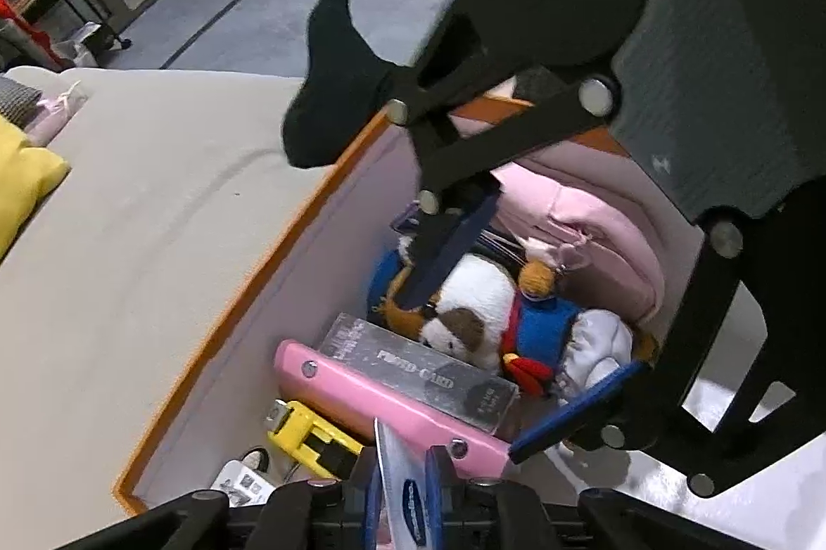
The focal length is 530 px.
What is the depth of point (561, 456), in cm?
23.7
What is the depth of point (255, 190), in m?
0.378
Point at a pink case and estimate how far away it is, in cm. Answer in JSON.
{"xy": [385, 407], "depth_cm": 19.0}
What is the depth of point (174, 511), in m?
0.087
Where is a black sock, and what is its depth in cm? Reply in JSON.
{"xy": [335, 84], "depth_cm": 37.1}
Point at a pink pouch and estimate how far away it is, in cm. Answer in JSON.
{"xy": [582, 231], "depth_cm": 20.1}
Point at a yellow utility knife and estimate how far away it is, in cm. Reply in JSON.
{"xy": [314, 435], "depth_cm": 20.8}
